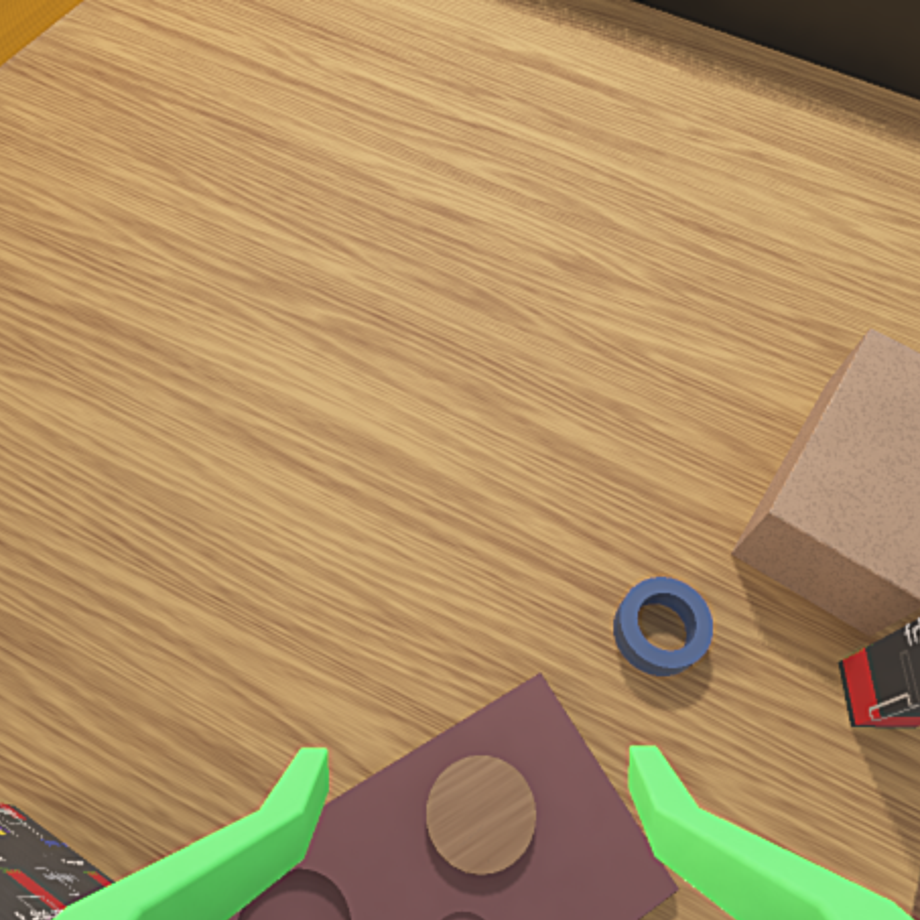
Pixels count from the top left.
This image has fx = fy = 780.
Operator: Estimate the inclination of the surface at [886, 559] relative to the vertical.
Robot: Around 90°
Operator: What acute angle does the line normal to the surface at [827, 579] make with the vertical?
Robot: Around 90°
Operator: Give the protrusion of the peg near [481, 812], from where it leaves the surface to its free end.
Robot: Around 0.8 centimeters
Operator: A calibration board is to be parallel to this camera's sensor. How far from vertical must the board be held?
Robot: Around 61°
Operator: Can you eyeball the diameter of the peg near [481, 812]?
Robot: Around 5.2 centimeters
